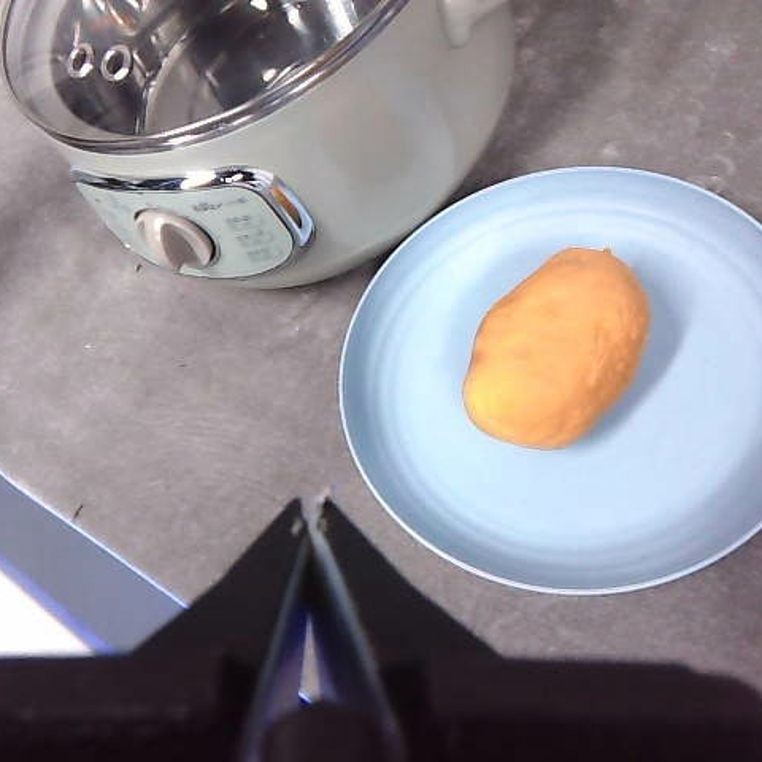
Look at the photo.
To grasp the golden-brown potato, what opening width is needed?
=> I'd put it at 2.5 inches.
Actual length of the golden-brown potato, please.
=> Around 3.5 inches, longest side.
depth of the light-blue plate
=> The depth is 11.4 inches.
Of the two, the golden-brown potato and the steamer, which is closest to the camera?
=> Looks like the golden-brown potato.
